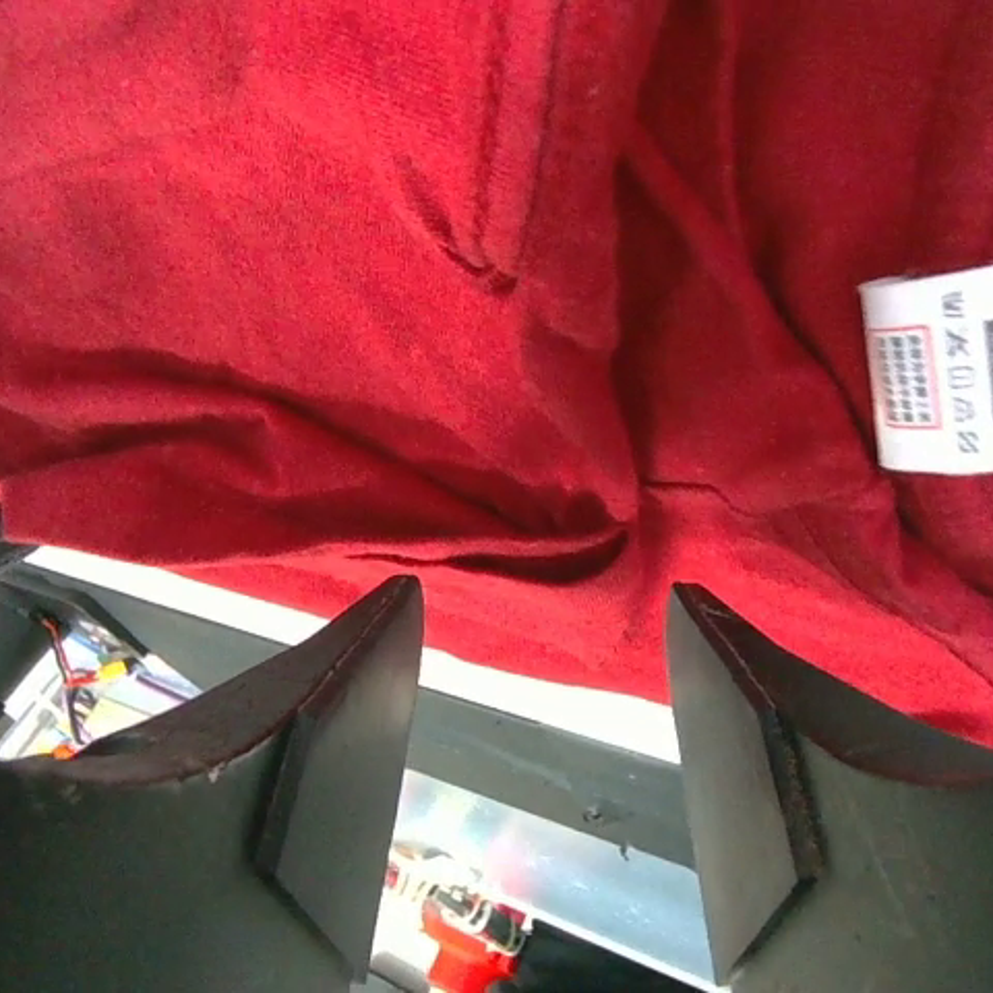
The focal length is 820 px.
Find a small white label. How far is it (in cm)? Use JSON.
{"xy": [950, 340], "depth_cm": 9.7}
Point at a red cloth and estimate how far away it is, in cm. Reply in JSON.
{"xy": [298, 301], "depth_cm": 14.8}
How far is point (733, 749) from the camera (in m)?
0.093
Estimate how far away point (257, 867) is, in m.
0.066
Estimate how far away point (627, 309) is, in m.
0.120
